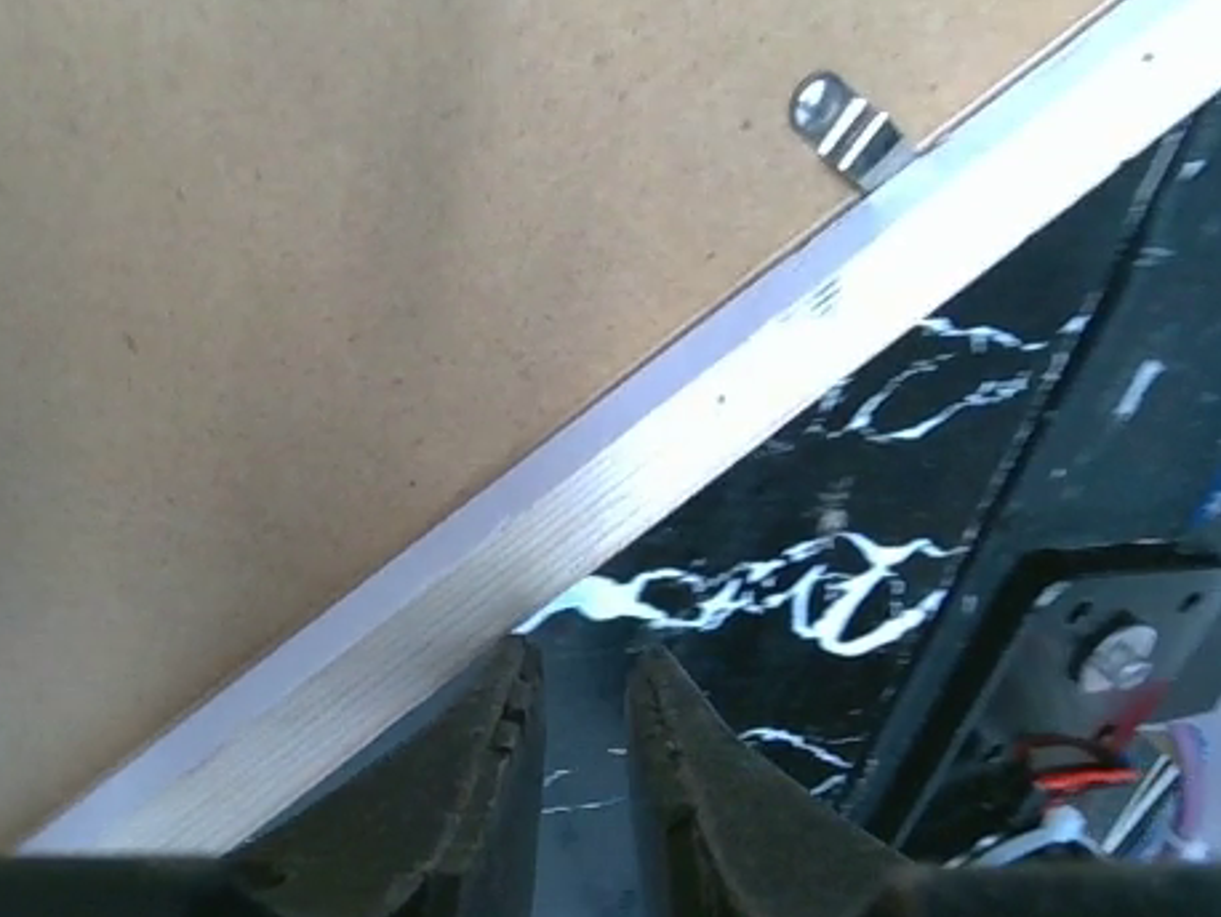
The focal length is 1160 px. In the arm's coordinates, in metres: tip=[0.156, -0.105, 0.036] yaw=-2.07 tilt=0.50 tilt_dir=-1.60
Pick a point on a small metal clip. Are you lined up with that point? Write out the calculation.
Small metal clip: at (841, 121)
Going straight down, the gripper lands at: (536, 590)
Error right in the picture ≈ 0.047 m
Error up in the picture ≈ 0.056 m
Picture right, in the arm's axes = (cos(yaw), sin(yaw)) = (cos(-2.07), sin(-2.07)) = (-0.479, -0.878)
Picture up, in the arm's axes = (-sin(yaw), cos(yaw)) = (0.878, -0.479)
Move = error right * picture right + error up * picture up = 0.047 * (-0.479, -0.878) + 0.056 * (0.878, -0.479) = (0.027, -0.068) m
Goal = tip + move = (0.156, -0.105) + (0.027, -0.068) = (0.183, -0.173) m
Distance to move = sqrt(0.027^2 + (-0.068)^2) = 0.073 m
Lined up (within 0.02 m)? 0.073 >= 0.02, so no
